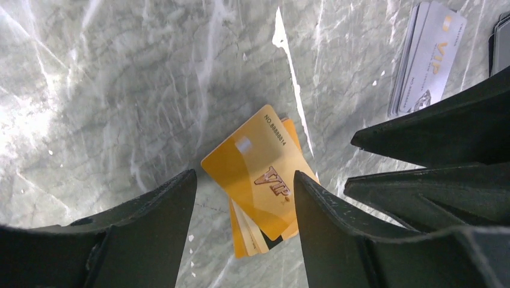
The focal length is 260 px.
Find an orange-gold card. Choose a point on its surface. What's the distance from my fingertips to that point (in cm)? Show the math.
Where the fingertips would meet: pixel (243, 176), depth: about 14.9 cm
Orange-gold card: pixel (254, 162), depth: about 16.1 cm
Ahead = object depth - fingertip depth = 16.1 - 14.9 = 1.2 cm
Right of the fingertips: about 0.6 cm
Down from the fingertips: about -0.7 cm
Straight-line distance = sqrt(ahead^2 + right^2 + down^2) = sqrt(1.2^2 + 0.6^2 + (-0.7)^2) = 1.5 cm
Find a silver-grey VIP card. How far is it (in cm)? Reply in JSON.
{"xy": [445, 23], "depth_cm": 21.3}
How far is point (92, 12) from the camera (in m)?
0.111
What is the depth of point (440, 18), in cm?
20.9
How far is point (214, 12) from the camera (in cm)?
13.3
